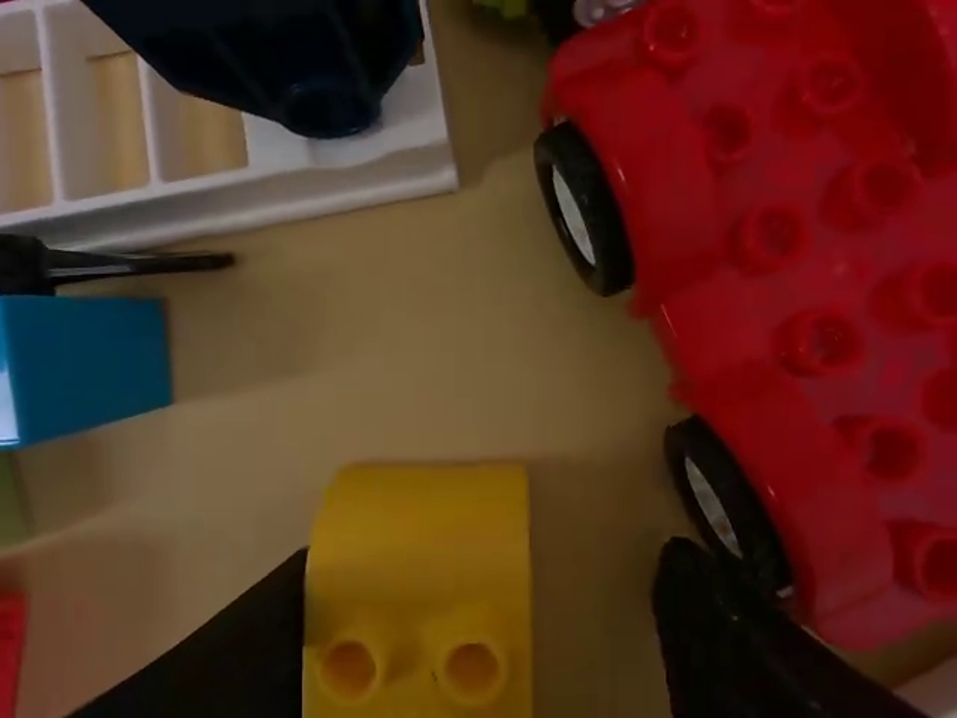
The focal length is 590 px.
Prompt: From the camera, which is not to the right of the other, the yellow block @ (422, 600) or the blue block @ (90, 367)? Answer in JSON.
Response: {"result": "the blue block"}

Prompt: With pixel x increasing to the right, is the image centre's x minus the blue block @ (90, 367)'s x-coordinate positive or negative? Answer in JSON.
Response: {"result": "positive"}

